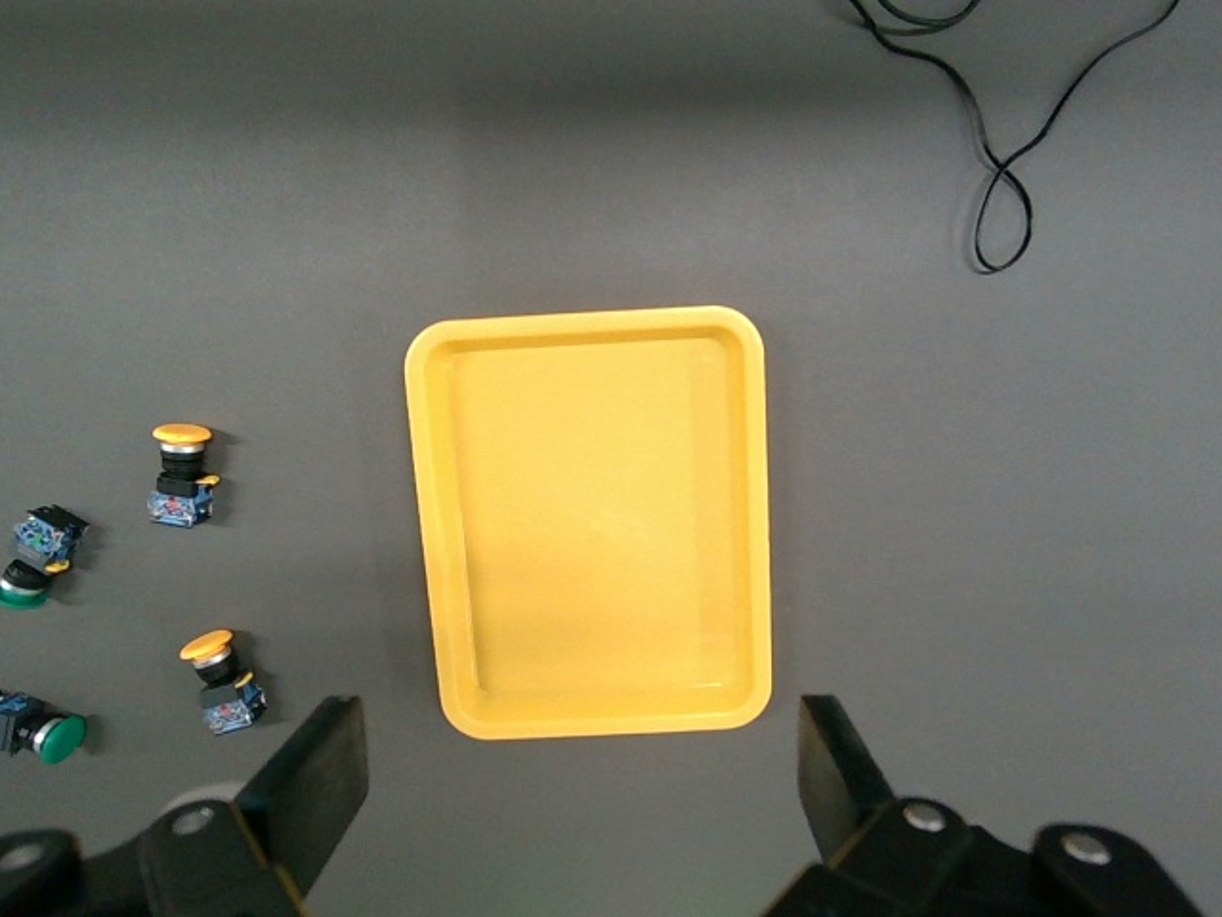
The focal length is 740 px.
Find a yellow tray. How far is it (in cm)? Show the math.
Position in the image: (592, 444)
Edge pixels: (581, 315), (605, 732)
Apparent size = √((605 - 581)² + (732 - 315)²) = 418 px
Real size ≈ 33.5 cm
Distance from the camera = focal length × real size / apparent size = 740 × 33.5 / 418 = 59.3 cm
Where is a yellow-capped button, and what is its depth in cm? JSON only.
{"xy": [214, 640], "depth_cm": 60.6}
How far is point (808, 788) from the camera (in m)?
0.141
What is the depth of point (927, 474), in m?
0.585
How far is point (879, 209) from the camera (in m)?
0.552
